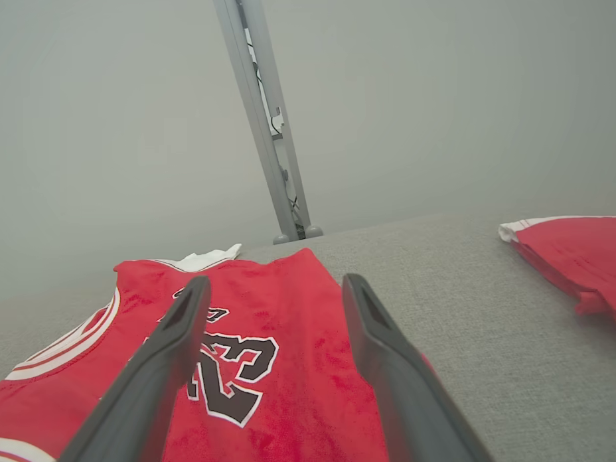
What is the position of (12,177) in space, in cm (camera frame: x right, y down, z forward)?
(-63.7, -11.6, 62.9)

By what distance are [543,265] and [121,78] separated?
67.8 centimetres

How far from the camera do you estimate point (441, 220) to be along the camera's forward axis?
423 millimetres

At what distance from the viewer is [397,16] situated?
54.8 cm

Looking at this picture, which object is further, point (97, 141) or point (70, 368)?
point (97, 141)

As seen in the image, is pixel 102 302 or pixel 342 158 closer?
pixel 102 302

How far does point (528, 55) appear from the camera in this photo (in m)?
0.573

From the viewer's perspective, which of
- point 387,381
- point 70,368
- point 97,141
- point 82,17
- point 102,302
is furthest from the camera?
point 97,141

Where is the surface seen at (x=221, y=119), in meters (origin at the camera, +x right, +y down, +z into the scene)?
(-0.166, -0.214, 0.614)

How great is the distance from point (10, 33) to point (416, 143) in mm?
774

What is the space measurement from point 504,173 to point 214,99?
22.70 inches

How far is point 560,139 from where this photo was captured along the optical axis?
639 millimetres

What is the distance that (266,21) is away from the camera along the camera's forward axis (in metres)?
0.550

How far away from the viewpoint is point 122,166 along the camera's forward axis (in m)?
0.640

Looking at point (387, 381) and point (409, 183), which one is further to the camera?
point (409, 183)

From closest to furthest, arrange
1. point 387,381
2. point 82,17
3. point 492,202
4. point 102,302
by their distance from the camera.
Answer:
point 387,381, point 102,302, point 82,17, point 492,202

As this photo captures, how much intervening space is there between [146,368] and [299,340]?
0.174 m

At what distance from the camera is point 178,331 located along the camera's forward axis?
7.7 cm

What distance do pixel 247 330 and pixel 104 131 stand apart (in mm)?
553

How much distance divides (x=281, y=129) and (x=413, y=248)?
1.250 feet

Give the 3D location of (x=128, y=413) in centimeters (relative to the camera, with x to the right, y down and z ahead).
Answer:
(-3.3, 3.4, 5.7)

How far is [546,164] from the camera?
0.662 metres

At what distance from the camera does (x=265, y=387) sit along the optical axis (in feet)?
0.748
